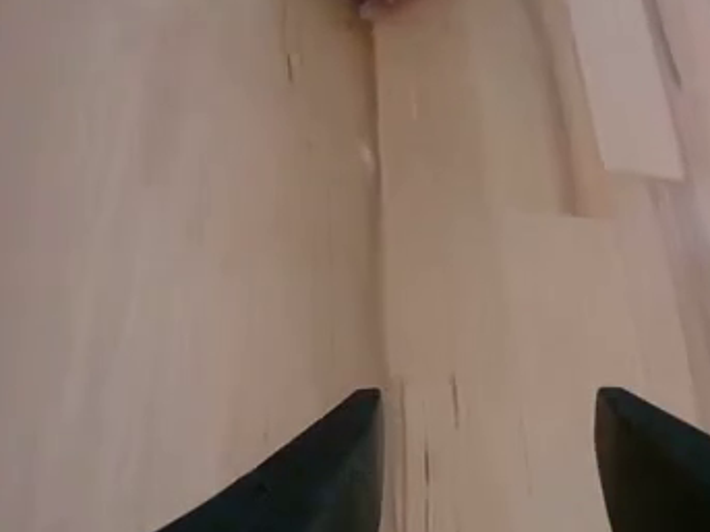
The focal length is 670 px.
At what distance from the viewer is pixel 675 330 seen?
0.23 m

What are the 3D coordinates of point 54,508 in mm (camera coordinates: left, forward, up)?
(68, 160, -56)

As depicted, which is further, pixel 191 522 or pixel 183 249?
pixel 183 249

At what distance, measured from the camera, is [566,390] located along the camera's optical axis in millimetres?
207

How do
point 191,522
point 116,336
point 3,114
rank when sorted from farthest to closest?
point 3,114
point 116,336
point 191,522

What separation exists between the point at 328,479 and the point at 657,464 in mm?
40

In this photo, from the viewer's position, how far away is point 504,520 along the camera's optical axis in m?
0.18

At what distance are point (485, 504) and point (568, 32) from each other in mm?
206

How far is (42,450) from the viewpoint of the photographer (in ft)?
0.54

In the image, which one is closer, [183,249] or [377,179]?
[183,249]

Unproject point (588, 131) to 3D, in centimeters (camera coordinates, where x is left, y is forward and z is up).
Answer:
(-9.5, 26.2, 5.4)

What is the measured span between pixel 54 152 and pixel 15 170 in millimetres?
12

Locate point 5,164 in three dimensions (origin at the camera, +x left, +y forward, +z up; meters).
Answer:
(0.094, 0.196, 0.027)

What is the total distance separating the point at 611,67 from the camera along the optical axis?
285 mm

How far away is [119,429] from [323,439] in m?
0.10

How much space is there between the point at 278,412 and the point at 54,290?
66 millimetres

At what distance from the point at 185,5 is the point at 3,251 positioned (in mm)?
106

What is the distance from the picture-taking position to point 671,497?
0.243 ft

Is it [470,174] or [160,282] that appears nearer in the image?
[160,282]

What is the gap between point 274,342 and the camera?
19.1 centimetres

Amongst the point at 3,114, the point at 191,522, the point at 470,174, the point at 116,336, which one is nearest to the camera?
the point at 191,522

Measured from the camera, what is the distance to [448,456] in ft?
0.62

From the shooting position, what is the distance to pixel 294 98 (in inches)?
9.14
